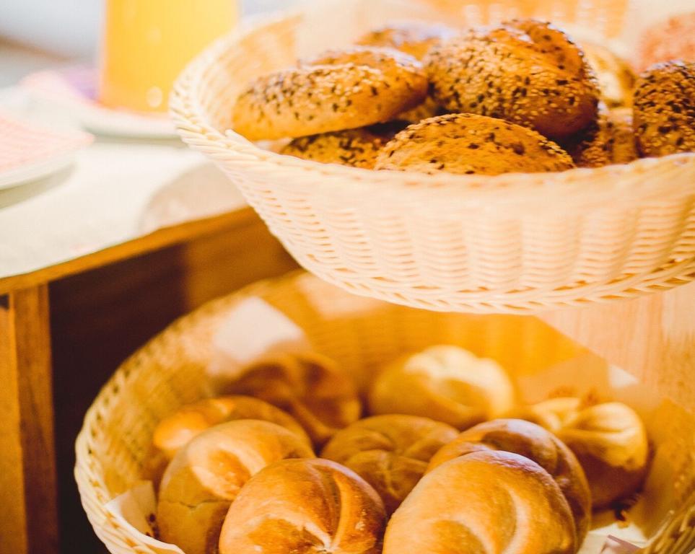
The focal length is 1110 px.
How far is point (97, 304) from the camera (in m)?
0.87
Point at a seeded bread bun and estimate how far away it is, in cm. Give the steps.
Pixel: (471, 148)
Edge pixels: (386, 145), (571, 158)
Span in the image = √((571 - 386)² + (158 - 145)²) = 185 px
Actual span ≈ 9.8 cm
Depth = focal length · actual span / span in the image = 1110 · 9.8 / 185 = 58.8 cm
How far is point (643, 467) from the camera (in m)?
0.69
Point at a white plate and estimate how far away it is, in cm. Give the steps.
Pixel: (91, 110)
Edge pixels: (27, 76), (176, 136)
Span in the image = √((176 - 27)² + (136 - 76)²) = 161 px
Actual span ≈ 12.2 cm
Depth = focal length · actual span / span in the image = 1110 · 12.2 / 161 = 84.1 cm
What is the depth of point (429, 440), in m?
0.69
